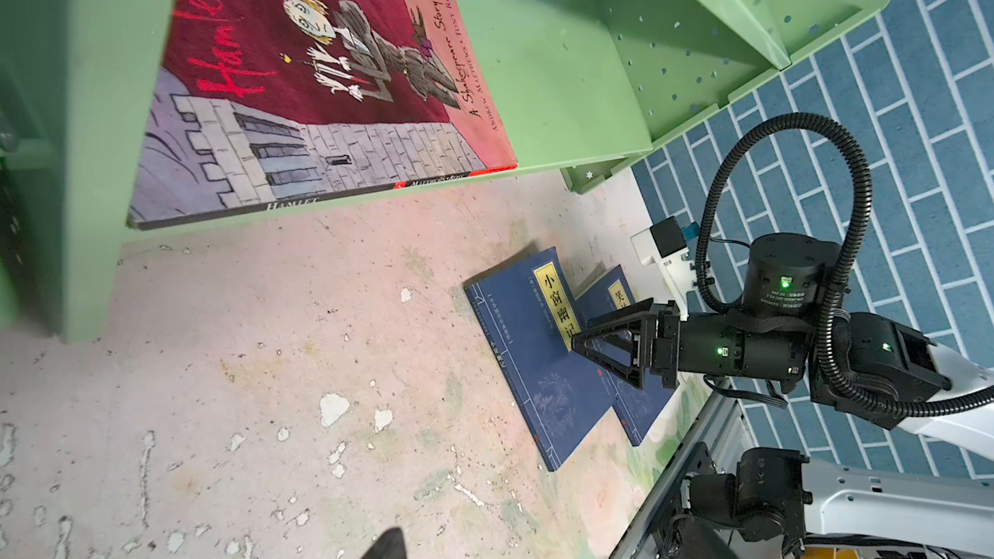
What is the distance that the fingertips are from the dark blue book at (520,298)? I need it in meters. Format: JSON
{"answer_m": 0.334}

